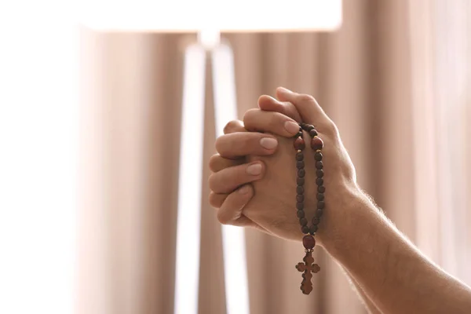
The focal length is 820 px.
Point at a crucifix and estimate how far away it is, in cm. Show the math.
Location: (307, 272)
Endpoints: (305, 293), (309, 250)
Apparent size = √((309 - 305)² + (293 - 250)²) = 43 px
Actual size ≈ 4.1 cm
Distance = focal length · actual size / apparent size = 820 · 4.1 / 43 = 78.2 cm
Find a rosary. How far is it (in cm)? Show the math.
Location: (301, 198)
Endpoints: (308, 125), (308, 293)
Apparent size = 293 - 125 = 168 px
Actual size ≈ 15.7 cm
Distance = focal length · actual size / apparent size = 820 · 15.7 / 168 = 76.6 cm
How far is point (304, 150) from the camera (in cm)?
80.0
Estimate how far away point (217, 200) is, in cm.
83.1
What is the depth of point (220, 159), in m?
0.841
